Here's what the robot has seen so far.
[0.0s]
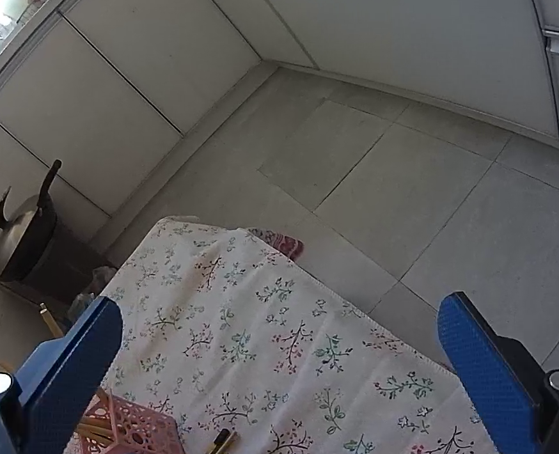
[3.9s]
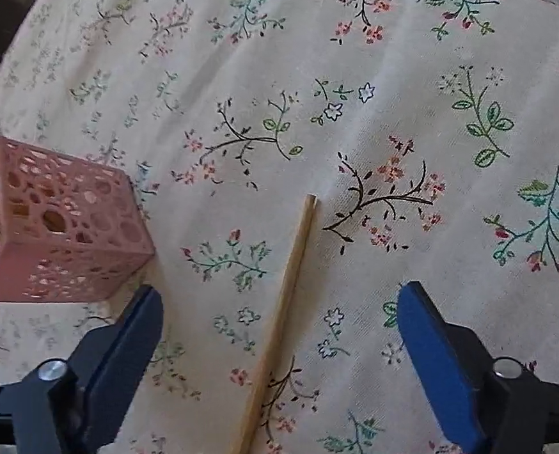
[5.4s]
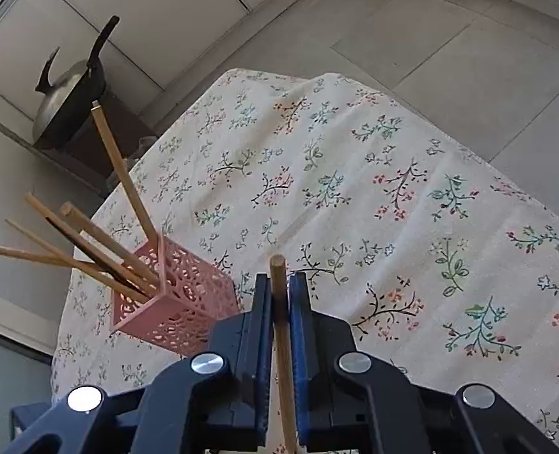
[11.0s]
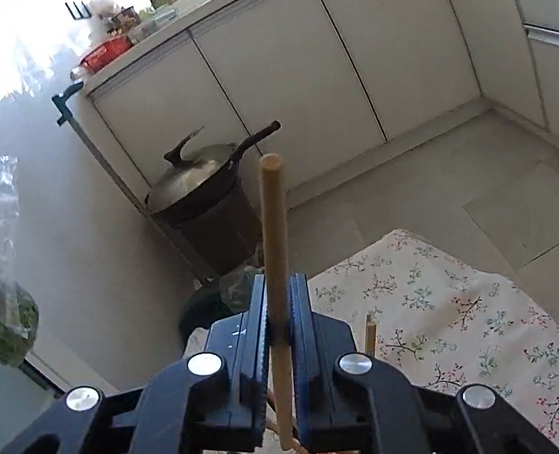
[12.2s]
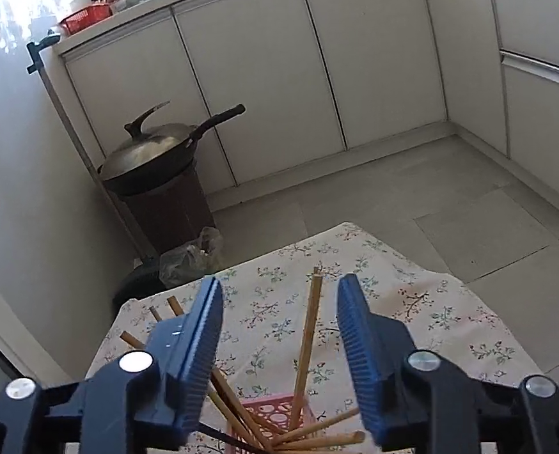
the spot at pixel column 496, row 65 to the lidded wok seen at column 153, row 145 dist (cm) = 94.2
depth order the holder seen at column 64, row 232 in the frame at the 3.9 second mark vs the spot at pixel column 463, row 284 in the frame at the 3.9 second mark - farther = holder seen at column 64, row 232 in the frame at the 3.9 second mark
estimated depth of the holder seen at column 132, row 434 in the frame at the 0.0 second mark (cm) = 36.5
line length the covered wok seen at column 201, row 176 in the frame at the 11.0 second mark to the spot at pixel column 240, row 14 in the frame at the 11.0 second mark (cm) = 50.4
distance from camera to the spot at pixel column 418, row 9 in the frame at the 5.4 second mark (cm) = 83.0
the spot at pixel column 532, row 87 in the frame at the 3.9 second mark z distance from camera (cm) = 13.5
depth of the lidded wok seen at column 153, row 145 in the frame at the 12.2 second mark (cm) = 99.2
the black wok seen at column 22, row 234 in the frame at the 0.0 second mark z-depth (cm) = 93.6
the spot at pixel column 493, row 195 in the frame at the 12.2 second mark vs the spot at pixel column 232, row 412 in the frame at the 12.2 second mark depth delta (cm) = 68.9
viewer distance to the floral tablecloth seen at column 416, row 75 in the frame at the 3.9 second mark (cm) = 16.1
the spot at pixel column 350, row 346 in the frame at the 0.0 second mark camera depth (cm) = 36.7
